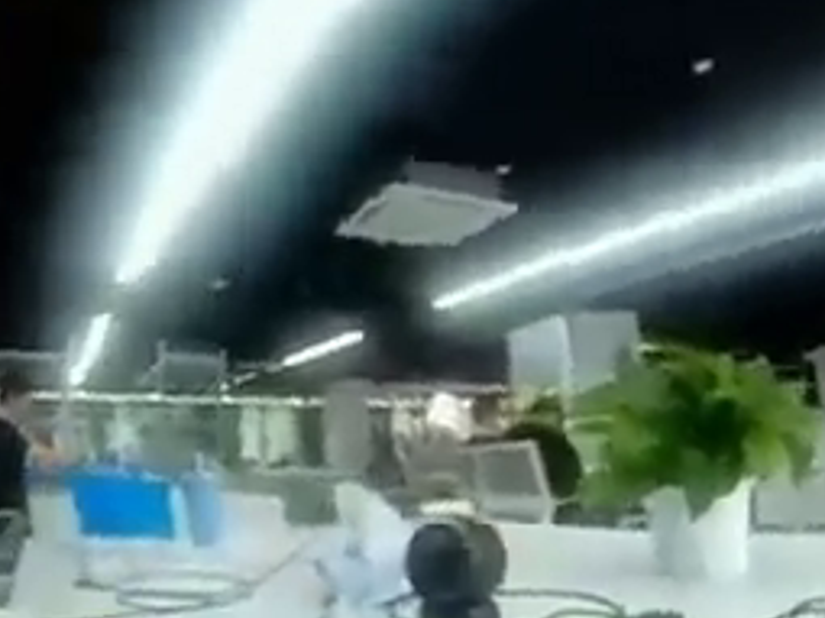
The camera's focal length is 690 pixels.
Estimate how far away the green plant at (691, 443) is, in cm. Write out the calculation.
Real size ≈ 18.7 cm
Opposite edges: (685, 495), (703, 350)
Size in pixels = √((703 − 685)² + (495 − 350)²) = 146 px
Depth = focal length × real size / size in pixels = 690 × 18.7 / 146 = 88.4 cm
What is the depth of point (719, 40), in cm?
261.8
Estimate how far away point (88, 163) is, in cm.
336.4
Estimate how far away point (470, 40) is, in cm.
270.1
